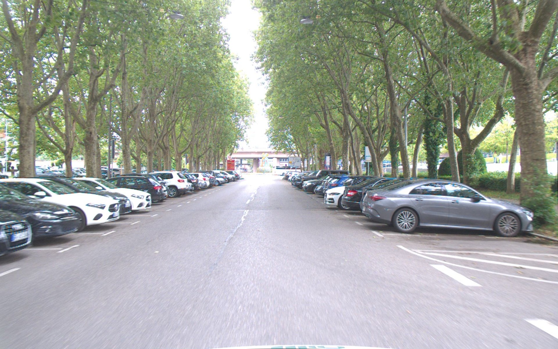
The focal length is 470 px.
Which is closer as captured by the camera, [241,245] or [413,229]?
[241,245]

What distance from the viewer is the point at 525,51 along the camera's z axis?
14205mm

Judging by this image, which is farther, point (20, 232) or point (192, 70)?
point (192, 70)

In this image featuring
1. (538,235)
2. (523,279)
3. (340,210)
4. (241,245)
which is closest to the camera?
(523,279)

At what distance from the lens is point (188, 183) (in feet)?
101

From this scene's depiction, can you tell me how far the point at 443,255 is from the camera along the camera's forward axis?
891 centimetres

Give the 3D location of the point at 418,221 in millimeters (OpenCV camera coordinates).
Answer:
(3625, 1269, 12610)

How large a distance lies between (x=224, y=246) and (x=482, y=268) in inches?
193

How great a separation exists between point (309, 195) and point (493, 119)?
14817mm

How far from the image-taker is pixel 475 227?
12.6 metres

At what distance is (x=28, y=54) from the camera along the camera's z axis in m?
20.1

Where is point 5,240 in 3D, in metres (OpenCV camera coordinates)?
(-4.80, 1.14, 8.09)

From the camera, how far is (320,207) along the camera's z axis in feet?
69.4

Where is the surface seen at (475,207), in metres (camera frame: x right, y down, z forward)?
(5.16, 0.92, 12.64)

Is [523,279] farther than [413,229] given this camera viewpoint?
No

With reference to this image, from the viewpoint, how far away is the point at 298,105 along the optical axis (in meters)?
43.0

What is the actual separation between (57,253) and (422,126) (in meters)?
43.4

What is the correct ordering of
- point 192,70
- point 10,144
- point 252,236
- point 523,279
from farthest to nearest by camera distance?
point 10,144 > point 192,70 > point 252,236 > point 523,279

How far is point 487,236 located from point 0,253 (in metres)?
11.0

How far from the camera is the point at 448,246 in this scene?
1021 centimetres

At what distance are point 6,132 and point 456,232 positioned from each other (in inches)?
2954

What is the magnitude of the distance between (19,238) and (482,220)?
10.9m

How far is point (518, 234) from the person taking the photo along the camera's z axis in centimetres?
1294
